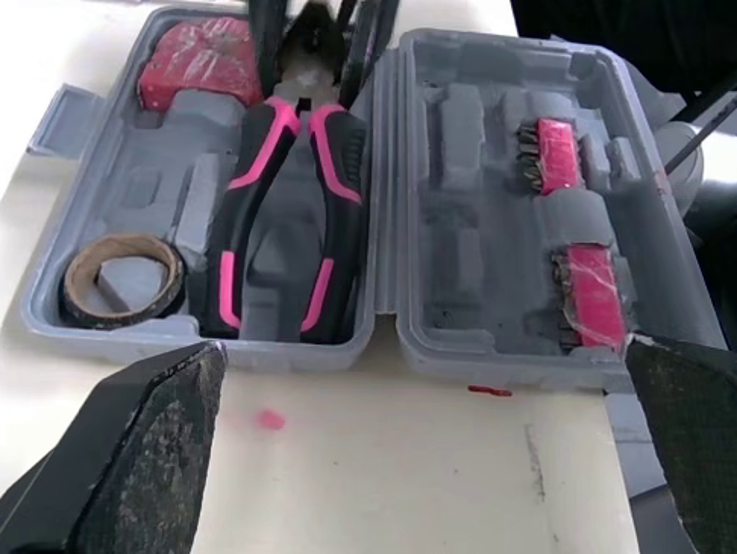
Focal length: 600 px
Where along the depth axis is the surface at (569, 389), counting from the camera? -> The camera is 22.0 cm from the surface at (569, 389).
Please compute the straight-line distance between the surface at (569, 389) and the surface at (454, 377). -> 4.8 cm or so.
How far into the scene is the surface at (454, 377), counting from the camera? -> Somewhere near 20.7 cm.
